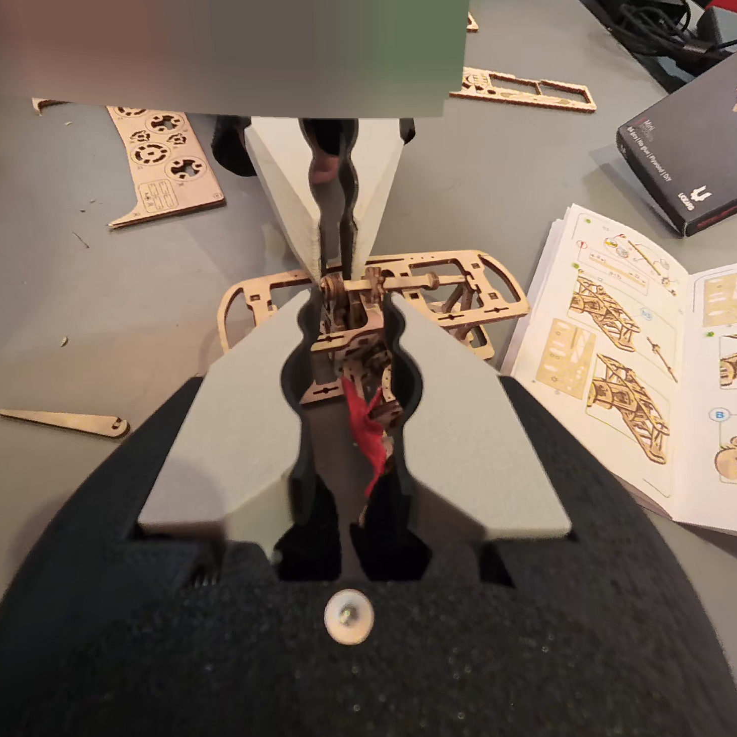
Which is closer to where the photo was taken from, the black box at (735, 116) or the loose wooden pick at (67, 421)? the loose wooden pick
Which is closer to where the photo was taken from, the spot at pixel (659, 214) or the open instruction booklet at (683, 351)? the open instruction booklet at (683, 351)
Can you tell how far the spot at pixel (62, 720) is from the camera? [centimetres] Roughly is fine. 4 cm
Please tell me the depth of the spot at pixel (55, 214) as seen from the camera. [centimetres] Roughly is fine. 22 cm
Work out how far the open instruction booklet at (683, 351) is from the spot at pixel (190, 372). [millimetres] 263 mm
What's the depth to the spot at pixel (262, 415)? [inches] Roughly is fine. 3 in
